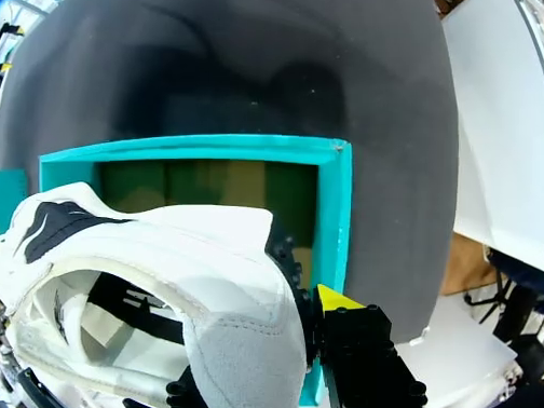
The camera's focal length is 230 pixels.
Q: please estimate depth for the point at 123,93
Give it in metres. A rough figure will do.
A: 0.30
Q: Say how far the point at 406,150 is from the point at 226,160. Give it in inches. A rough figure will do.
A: 10
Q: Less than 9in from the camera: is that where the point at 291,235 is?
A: No.
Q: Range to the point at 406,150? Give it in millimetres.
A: 282
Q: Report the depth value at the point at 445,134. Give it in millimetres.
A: 272
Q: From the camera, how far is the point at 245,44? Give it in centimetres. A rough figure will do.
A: 28
